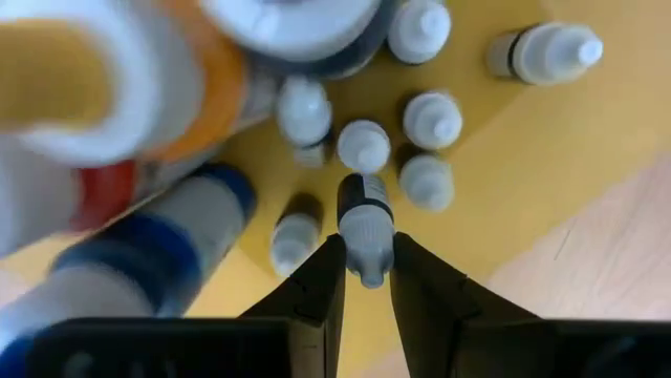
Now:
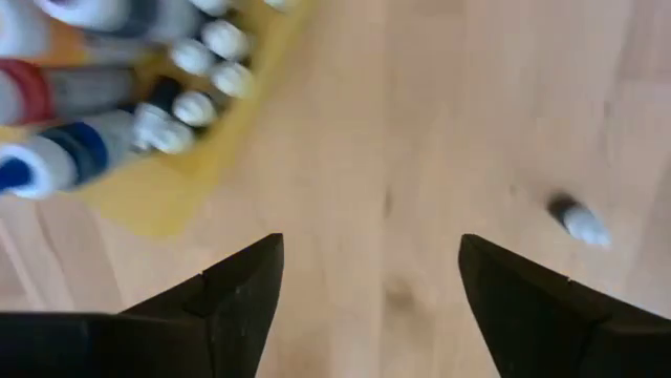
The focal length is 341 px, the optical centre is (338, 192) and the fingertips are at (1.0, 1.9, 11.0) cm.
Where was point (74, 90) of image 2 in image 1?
[162, 170]
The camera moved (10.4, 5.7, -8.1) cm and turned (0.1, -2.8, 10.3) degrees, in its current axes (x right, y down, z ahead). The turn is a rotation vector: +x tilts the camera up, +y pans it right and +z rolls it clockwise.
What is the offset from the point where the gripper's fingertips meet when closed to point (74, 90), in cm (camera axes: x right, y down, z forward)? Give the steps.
Match in image 1: (162, 170)
Lens distortion: small
With the camera's turn undone = (162, 170) rotated by (-0.1, 2.8, -10.3) degrees = (182, 201)
Parallax in y = 201 − 90 = 111 px
Pixels from centre = 201 − 192 = 9 px
Depth = (focal length × move down − pixels from centre × move ahead) ÷ parallax = (341 × 5.7 − 9 × (-8.1)) ÷ 111 = (1943.7 − (-72.9)) ÷ 111 = 2016.6 ÷ 111 = 18.2 cm
Right of the camera ≈ -14.3 cm
Down from the camera ≈ -5.5 cm
Offset = (right, down, depth) − fingertips = (-14.3, -5.5, 18.2) − (1.0, 1.9, 11.0) = (-15.3, -7.4, 7.2) cm
Would the fingertips close on that exact spot? no
